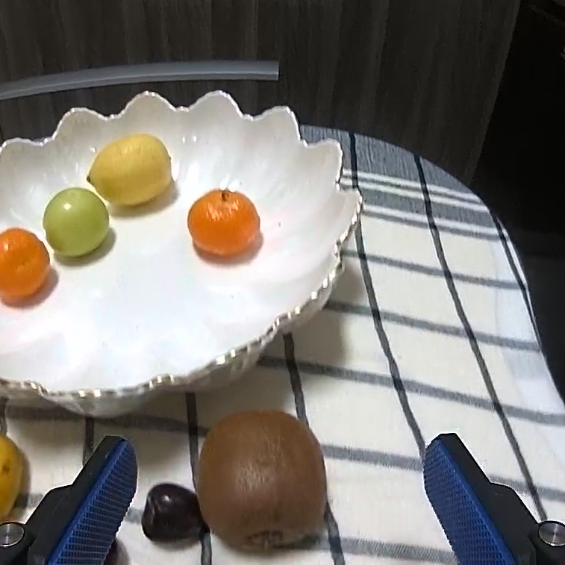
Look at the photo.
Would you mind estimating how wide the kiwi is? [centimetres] 5.4
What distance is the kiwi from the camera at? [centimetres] 17.0
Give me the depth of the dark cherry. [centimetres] 18.4
